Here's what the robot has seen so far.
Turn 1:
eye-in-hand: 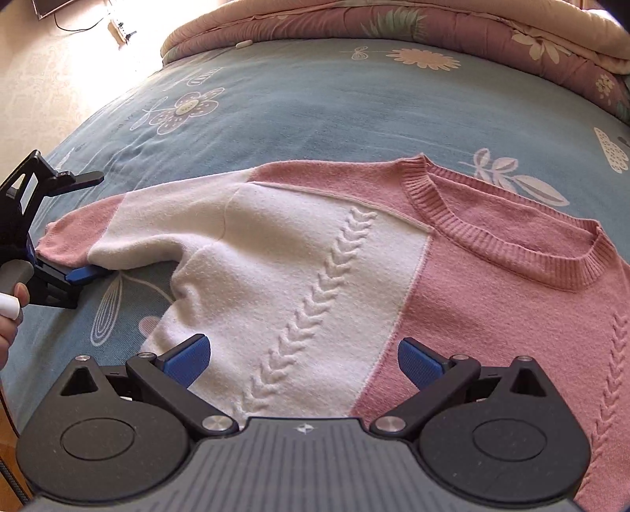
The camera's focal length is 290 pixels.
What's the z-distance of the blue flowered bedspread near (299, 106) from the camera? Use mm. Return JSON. {"estimate_mm": 364}
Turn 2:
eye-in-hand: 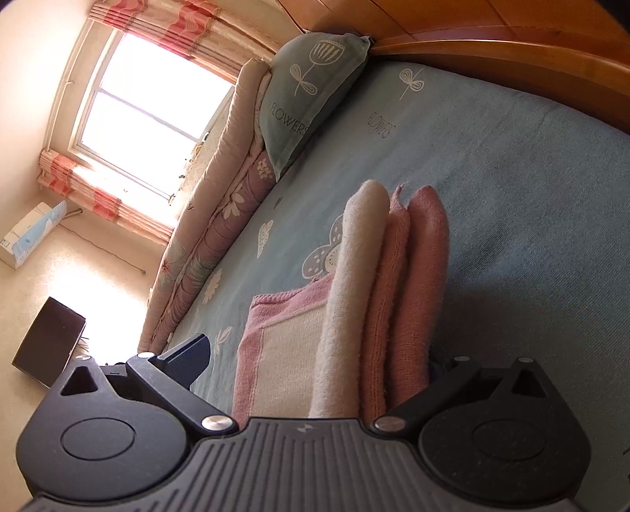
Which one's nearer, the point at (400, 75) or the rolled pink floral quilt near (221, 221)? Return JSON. {"estimate": "point at (400, 75)"}
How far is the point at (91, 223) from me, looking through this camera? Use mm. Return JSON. {"estimate_mm": 2562}
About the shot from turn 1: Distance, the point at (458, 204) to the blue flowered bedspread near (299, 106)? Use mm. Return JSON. {"estimate_mm": 263}
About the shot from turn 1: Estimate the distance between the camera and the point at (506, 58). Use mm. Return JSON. {"estimate_mm": 396}
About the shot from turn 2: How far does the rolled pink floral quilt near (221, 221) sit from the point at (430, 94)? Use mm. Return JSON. {"estimate_mm": 833}
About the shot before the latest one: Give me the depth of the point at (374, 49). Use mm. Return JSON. {"estimate_mm": 494}
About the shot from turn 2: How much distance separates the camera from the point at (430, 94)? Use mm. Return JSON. {"estimate_mm": 350}
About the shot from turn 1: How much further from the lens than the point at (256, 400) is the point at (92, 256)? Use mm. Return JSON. {"estimate_mm": 86}
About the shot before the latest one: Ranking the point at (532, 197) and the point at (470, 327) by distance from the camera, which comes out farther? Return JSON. {"estimate": "point at (532, 197)"}
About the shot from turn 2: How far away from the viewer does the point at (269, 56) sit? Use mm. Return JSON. {"estimate_mm": 1795}
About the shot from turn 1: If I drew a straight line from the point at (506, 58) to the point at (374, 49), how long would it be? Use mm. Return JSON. {"estimate_mm": 308}
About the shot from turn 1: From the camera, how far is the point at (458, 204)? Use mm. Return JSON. {"estimate_mm": 224}
